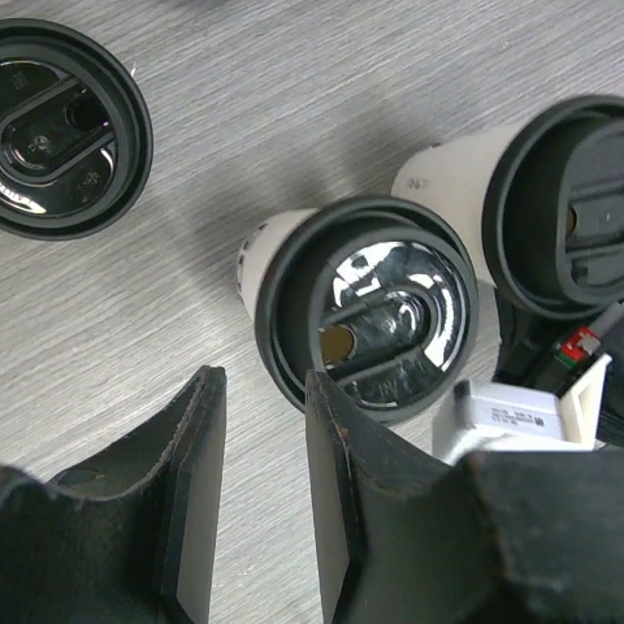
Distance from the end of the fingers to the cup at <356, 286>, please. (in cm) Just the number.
5.0
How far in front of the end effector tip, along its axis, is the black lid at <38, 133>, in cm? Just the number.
10.5
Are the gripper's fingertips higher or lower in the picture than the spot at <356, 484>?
higher
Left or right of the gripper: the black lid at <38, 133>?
left
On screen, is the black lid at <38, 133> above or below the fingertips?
above
